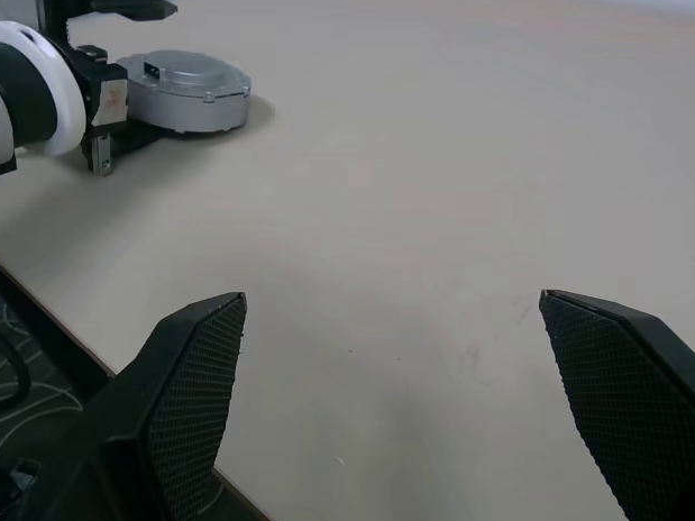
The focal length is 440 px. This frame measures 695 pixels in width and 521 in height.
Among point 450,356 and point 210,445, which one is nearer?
point 210,445

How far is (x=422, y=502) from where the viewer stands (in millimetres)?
134

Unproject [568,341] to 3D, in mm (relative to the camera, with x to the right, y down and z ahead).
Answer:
(44, 16, 90)

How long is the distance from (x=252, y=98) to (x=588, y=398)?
13.85 inches

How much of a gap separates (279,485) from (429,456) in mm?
50

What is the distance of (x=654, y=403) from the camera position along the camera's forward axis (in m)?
0.066

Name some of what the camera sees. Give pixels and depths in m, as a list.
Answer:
- lid [189,71]: 0.294 m

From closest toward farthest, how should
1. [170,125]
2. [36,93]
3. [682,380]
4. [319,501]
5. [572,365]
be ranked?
[682,380] → [572,365] → [319,501] → [36,93] → [170,125]

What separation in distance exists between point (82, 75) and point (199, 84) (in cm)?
7.8

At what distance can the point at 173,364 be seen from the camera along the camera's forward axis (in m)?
0.066

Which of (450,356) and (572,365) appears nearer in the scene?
(572,365)

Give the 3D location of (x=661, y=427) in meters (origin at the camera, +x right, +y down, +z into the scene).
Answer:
(0.045, 0.024, 0.065)

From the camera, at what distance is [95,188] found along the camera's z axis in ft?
0.901

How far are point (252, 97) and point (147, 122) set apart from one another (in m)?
0.096

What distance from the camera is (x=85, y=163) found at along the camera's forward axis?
0.293m

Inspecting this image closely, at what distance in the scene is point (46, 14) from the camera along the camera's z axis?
0.767 ft

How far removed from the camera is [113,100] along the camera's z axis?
0.254 metres

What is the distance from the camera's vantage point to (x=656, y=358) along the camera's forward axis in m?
0.067
